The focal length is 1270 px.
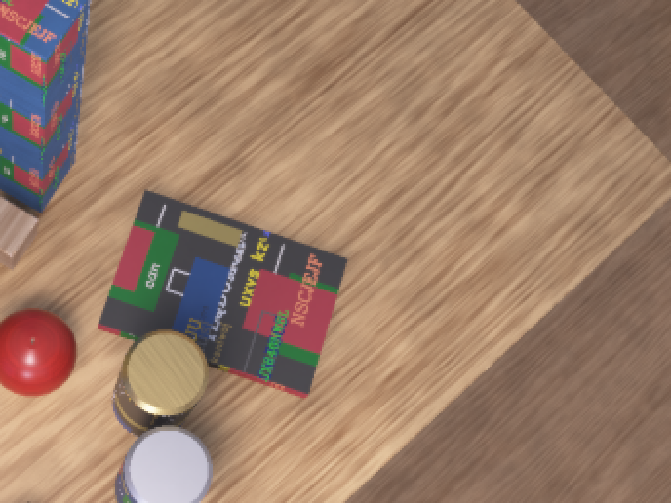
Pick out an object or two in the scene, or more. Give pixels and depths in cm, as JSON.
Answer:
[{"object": "book", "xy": [225, 291], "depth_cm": 109.0}]

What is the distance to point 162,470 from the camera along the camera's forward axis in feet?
3.034

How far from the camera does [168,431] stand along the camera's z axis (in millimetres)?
934

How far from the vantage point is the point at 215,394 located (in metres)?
1.075

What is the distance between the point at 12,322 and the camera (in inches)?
39.13

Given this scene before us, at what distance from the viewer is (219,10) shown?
1.186 meters

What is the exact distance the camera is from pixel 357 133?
3.871 ft

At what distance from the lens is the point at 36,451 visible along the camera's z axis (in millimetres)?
1026

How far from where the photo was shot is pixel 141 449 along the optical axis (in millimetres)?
926
